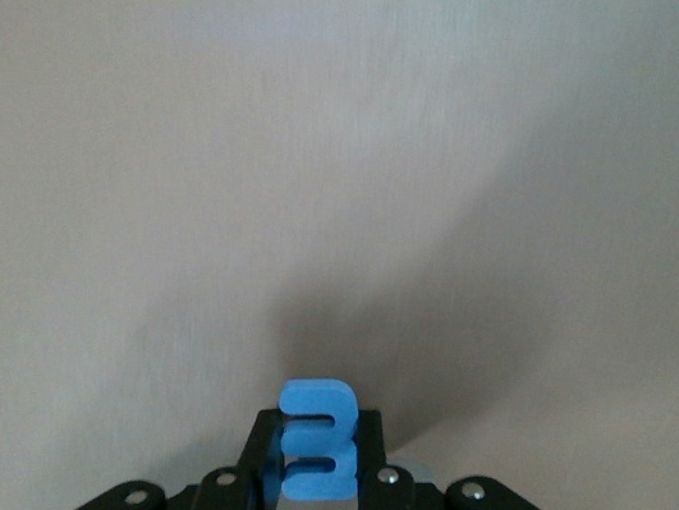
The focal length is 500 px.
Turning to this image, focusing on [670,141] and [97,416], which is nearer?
[670,141]

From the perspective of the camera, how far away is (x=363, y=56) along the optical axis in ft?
0.502

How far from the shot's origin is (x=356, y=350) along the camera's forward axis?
0.533 feet

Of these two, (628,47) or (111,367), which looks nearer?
(628,47)

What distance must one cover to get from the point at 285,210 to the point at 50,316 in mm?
89

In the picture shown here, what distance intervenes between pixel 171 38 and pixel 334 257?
0.284ft

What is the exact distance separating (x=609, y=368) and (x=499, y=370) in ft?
0.115

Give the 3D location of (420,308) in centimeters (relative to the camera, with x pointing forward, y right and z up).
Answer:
(15.9, 2.6, -1.7)

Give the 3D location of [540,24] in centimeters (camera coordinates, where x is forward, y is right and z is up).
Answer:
(14.8, 6.1, 7.0)

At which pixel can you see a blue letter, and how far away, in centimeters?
(319, 455), 15.1 centimeters

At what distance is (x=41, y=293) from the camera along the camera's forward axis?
169mm

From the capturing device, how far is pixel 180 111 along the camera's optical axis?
159 millimetres

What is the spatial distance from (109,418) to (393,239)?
11.5cm

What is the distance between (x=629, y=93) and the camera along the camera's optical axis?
0.484 ft

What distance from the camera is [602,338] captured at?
155mm

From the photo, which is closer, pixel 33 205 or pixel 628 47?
pixel 628 47

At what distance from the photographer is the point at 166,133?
0.526ft

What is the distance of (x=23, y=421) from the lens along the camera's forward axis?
174 mm
